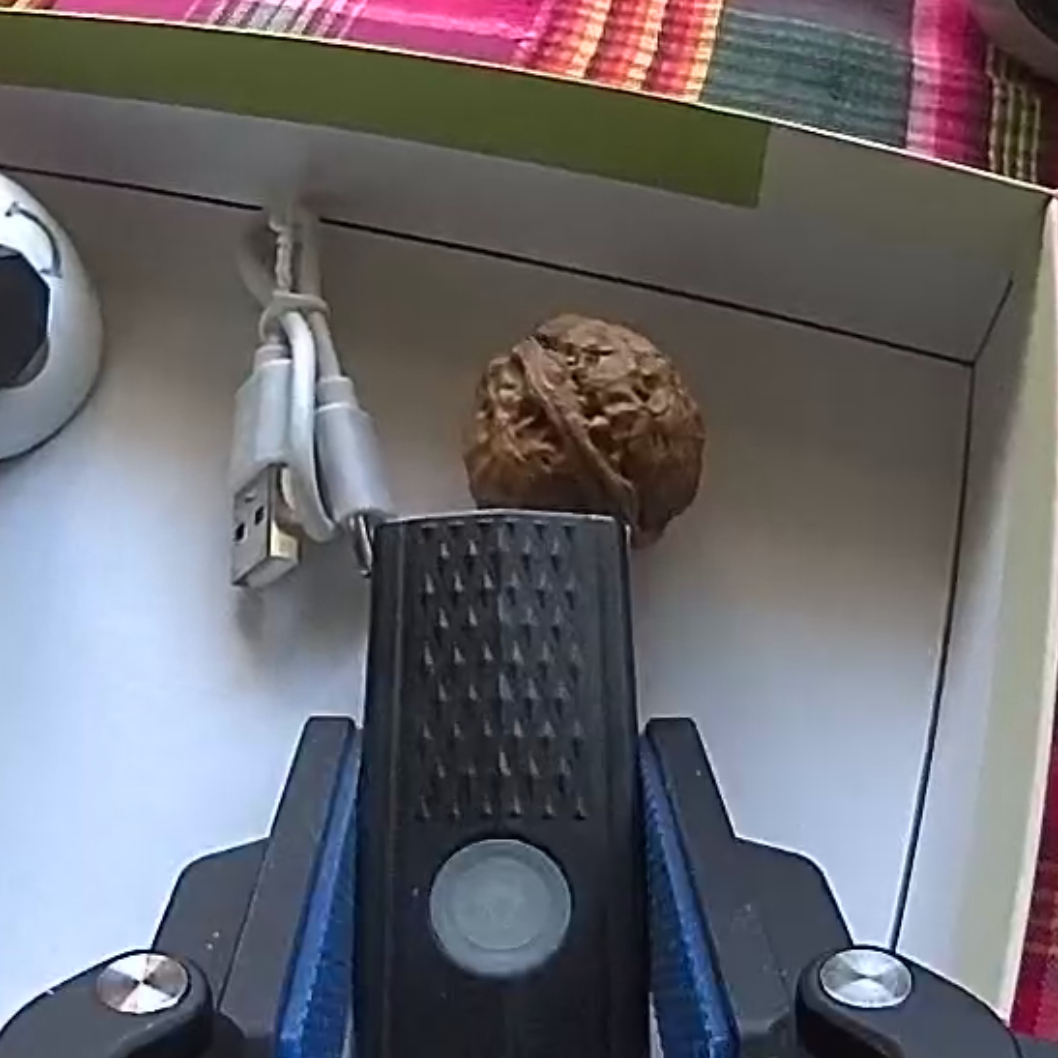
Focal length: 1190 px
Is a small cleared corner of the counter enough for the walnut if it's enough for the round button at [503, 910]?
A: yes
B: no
B
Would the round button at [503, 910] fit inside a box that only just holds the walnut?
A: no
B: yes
B
